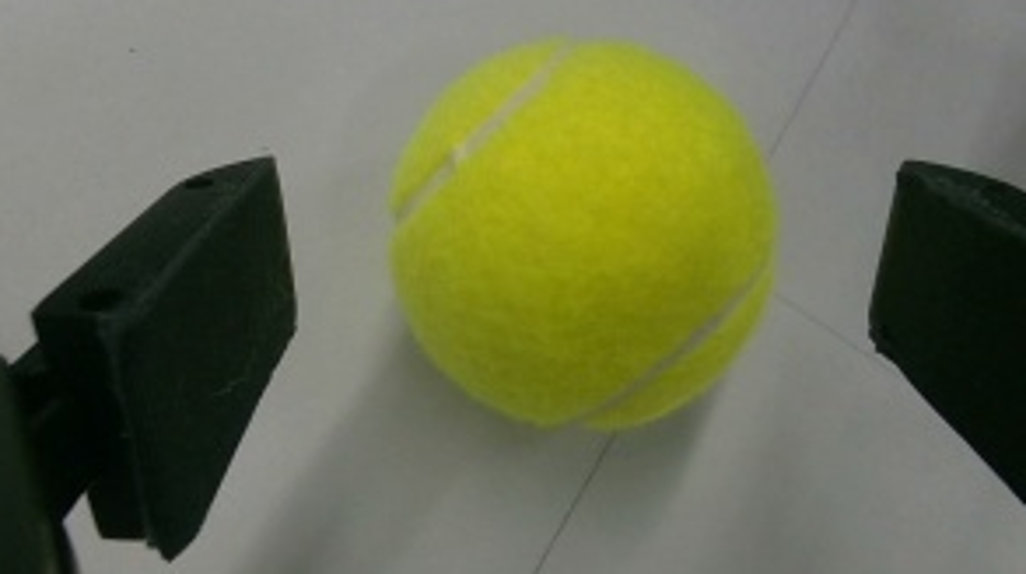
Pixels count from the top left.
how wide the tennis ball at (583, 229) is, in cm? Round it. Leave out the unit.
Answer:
6
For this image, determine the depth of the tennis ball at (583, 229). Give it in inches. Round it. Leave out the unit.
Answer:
4
